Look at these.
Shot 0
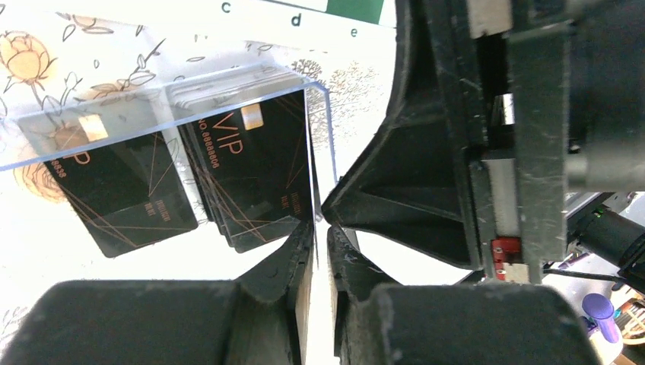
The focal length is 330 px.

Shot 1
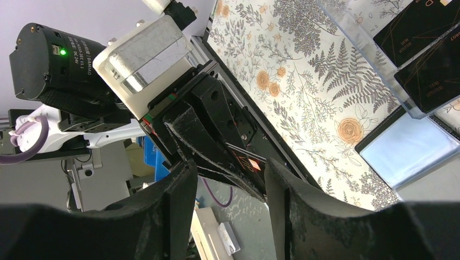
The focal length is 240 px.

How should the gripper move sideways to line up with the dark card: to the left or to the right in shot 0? Left
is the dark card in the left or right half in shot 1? Right
